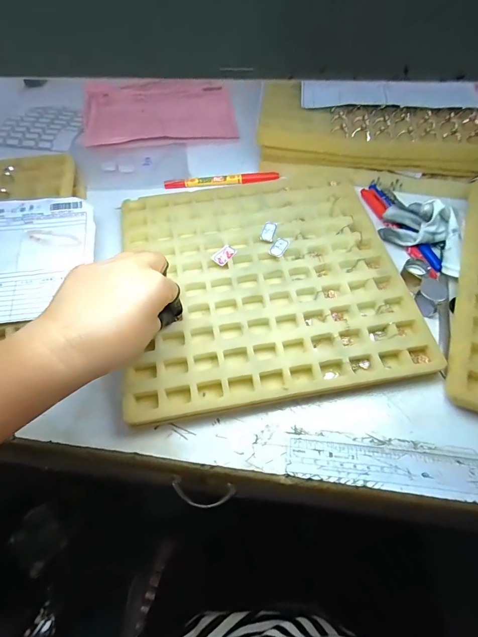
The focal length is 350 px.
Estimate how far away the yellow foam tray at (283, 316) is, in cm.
34.9
